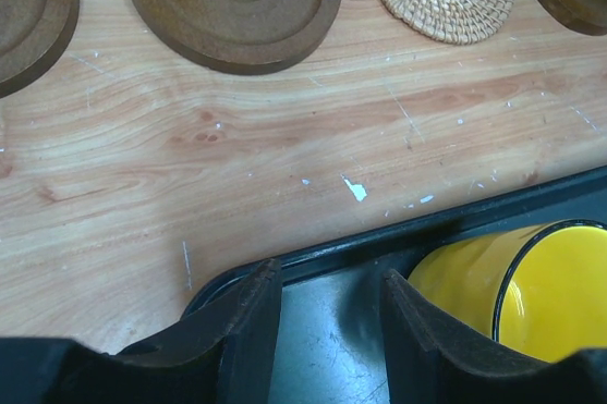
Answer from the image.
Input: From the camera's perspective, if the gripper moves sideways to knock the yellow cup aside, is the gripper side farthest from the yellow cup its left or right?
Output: Left
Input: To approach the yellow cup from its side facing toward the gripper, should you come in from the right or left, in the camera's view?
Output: Left
